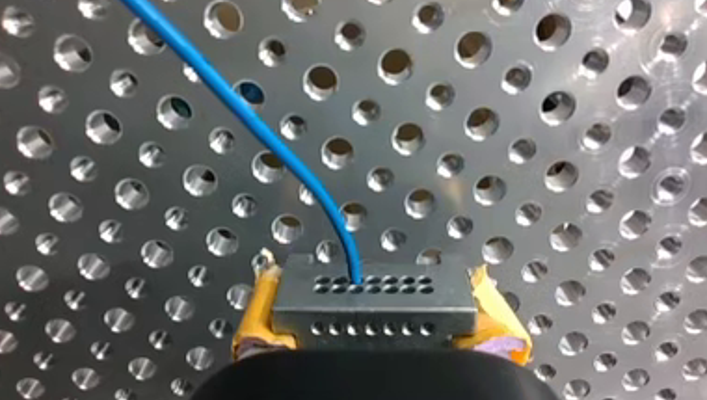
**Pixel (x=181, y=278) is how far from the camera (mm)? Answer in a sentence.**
Along the camera's viewing axis, pixel (x=181, y=278) is 173 mm out.

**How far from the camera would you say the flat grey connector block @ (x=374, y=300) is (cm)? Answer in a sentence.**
The flat grey connector block @ (x=374, y=300) appears at a camera distance of 11.5 cm.

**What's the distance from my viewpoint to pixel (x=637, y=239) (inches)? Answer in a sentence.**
From where the picture was taken, pixel (x=637, y=239) is about 6.6 in away.

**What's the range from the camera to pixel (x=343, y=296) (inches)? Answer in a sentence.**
Relative to the camera, pixel (x=343, y=296) sits at a depth of 4.6 in.

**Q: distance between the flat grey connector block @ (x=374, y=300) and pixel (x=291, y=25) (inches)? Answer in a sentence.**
A string stretched from the flat grey connector block @ (x=374, y=300) to pixel (x=291, y=25) would measure 2.9 in.

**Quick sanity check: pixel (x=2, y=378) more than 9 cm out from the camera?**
yes

